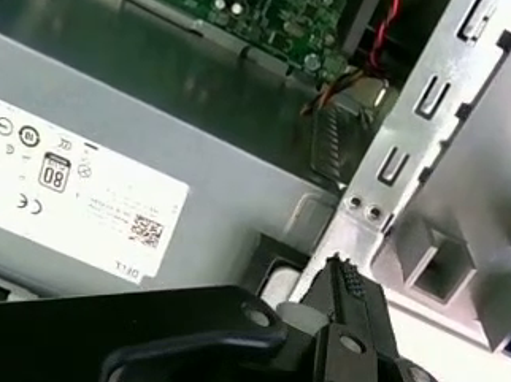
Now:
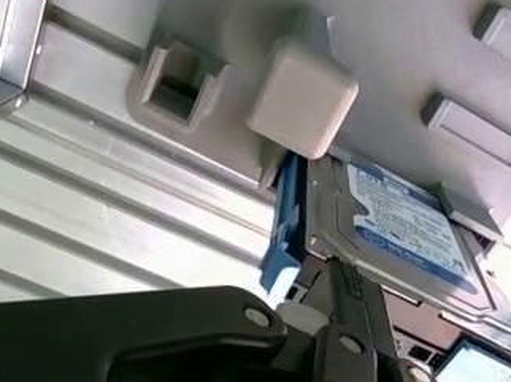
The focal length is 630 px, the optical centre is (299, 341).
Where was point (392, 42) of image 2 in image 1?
out of view
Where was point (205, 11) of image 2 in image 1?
[453, 203]
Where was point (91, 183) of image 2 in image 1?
hidden
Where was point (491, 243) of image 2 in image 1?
out of view
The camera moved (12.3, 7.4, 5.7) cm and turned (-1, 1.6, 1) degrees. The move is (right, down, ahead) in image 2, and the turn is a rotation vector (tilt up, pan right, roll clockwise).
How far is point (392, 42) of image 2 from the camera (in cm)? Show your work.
Same point in image 1: out of view, so can't triangulate
Depth by eye ~ 31.0 cm
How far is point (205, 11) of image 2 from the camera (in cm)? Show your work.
Same point in image 1: (453, 203)
Lens distortion: small
Corrected for the turn = (453, 203) rotated by (1, -1.6, -1) degrees = (433, 190)
Shift in x = 433 - 205 = 228 px
Pixels from centre = 433 - 299 = 134 px
Depth = (focal length * move right - pixels from centre * move ahead) / shift = (630 * 12.3 - 134 * 5.7) / 228 = (7749 - 763.8) / 228 = 6985.2 / 228 = 30.6 cm
